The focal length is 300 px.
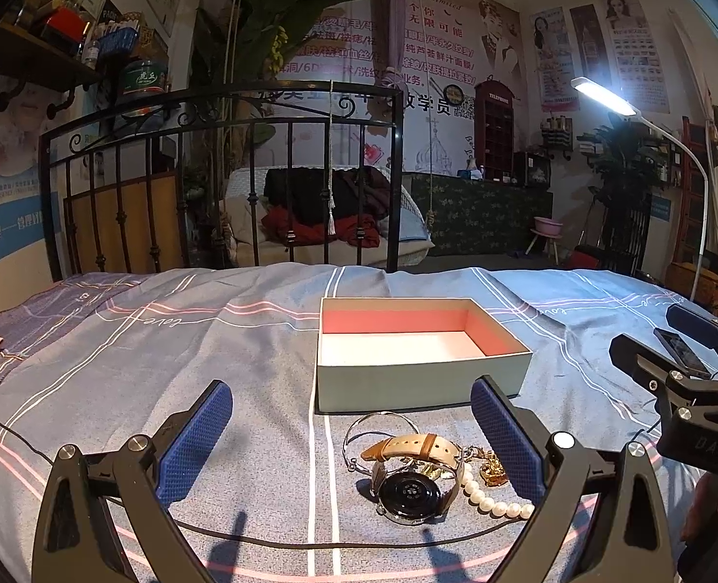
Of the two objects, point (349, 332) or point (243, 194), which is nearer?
point (349, 332)

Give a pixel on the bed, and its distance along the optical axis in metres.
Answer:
(159, 336), 0.331 metres

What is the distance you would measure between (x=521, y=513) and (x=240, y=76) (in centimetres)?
222.1

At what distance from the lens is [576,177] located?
95.19 inches

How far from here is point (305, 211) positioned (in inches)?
59.67

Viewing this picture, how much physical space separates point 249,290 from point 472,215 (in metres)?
2.525

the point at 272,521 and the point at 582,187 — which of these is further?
the point at 582,187

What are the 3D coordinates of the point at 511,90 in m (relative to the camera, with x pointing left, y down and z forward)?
(-1.806, -2.367, 2.589)

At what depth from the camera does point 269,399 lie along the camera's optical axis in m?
0.240

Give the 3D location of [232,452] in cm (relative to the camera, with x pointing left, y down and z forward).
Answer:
(9.0, 11.5, 17.7)

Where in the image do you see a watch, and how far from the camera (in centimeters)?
(411, 492), 15.3 centimeters

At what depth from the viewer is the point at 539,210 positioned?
276.3 cm

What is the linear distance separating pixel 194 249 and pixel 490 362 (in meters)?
2.096

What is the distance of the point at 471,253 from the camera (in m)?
2.674

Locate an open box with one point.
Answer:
[421,385]

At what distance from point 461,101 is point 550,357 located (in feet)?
10.448

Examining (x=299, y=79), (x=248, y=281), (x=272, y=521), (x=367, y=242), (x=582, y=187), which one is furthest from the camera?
(x=582, y=187)

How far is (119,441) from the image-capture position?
0.522 ft

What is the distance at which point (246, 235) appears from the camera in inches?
56.56

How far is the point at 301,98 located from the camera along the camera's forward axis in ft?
7.183

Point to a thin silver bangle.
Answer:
[377, 426]
